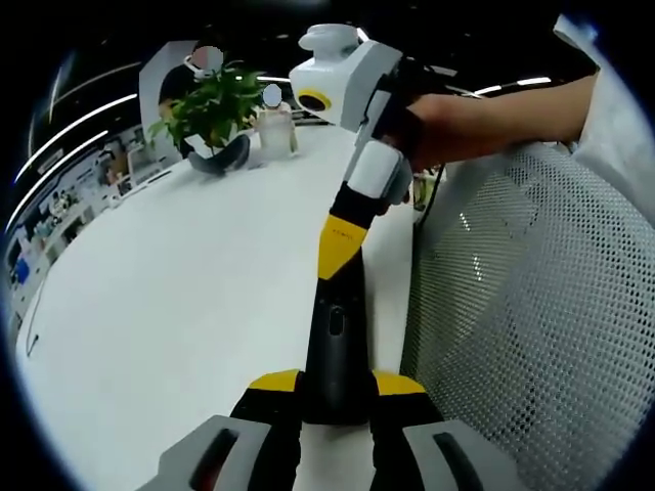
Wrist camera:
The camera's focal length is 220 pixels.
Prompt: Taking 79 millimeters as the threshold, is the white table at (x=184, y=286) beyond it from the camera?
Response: yes

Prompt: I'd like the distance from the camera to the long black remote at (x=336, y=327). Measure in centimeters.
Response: 12.5 centimeters or so.

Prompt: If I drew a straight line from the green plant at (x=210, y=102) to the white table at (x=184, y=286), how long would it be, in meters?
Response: It's about 0.501 meters.

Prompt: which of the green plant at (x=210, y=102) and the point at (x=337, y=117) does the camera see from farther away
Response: That would be the green plant at (x=210, y=102).

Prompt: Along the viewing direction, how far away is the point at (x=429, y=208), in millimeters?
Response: Depth: 235 millimeters.

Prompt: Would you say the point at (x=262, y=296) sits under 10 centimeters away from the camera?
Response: no

